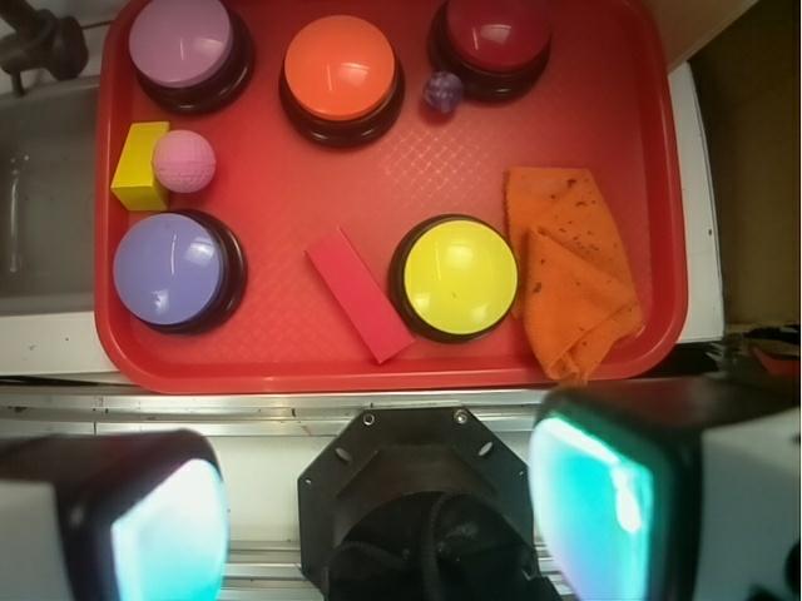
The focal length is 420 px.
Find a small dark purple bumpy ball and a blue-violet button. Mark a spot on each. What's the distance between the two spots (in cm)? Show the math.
Small dark purple bumpy ball: at (444, 89), depth ≈ 27.3 cm
Blue-violet button: at (171, 266), depth ≈ 25.4 cm
Difference in the image plane ≈ 21.1 cm
Depth difference = 27.3 − 25.4 = 1.9 cm
Distance = √(difference in the image plane² + depth difference²) = √(21.1² + 1.9²) = 21.2 cm
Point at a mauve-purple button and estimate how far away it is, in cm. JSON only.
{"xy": [183, 45], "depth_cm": 25.9}
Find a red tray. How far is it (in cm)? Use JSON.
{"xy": [251, 371], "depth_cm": 28.4}
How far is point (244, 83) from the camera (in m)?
0.29
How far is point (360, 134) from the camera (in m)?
0.28
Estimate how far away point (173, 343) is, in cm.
28.6
